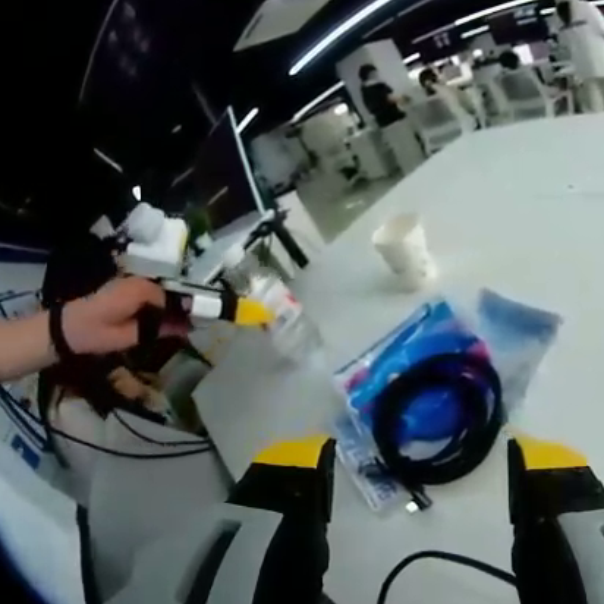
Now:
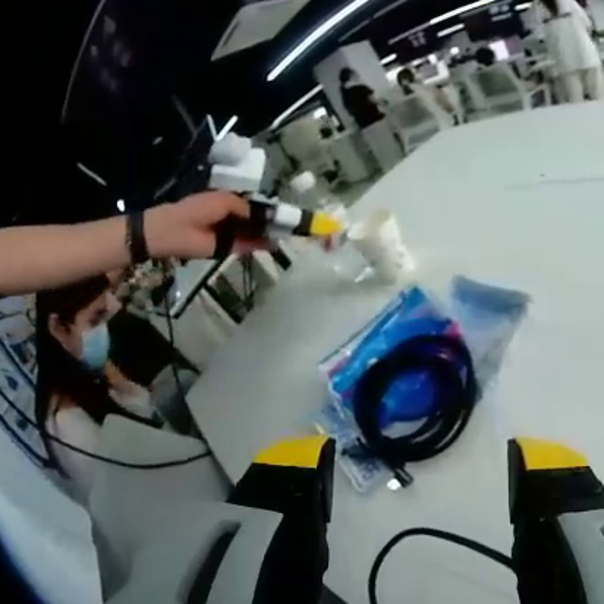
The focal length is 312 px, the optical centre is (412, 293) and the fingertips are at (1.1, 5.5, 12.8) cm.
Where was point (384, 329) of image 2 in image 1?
[407, 342]
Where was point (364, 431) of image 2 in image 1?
[382, 450]
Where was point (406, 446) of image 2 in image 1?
[426, 469]
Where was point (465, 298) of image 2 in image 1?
[493, 315]
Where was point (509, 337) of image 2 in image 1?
[538, 360]
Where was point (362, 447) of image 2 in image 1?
[380, 467]
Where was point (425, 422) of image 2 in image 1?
[447, 446]
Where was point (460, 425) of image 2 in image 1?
[484, 450]
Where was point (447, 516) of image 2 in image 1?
[465, 541]
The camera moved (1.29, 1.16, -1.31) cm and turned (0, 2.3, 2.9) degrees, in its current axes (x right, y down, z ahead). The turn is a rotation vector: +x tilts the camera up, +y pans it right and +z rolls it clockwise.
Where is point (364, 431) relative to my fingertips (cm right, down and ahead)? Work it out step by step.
In image 1: (382, 450)
Lens distortion: too large to triangulate
Depth ≈ 22.8 cm
Right of the camera ≈ -3.9 cm
Down from the camera ≈ 11.0 cm
Offset = (right, down, depth) − fingertips = (-3.9, 11.0, 22.8) − (1.1, 5.5, 12.8) = (-5.0, 5.5, 10.0) cm
Between the fingers? no
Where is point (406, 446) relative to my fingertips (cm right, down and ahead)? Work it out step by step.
In image 1: (426, 469)
Lens distortion: too large to triangulate
Depth ≈ 20.4 cm
Right of the camera ≈ -0.4 cm
Down from the camera ≈ 10.9 cm
Offset = (right, down, depth) − fingertips = (-0.4, 10.9, 20.4) − (1.1, 5.5, 12.8) = (-1.5, 5.4, 7.6) cm
Between the fingers? no
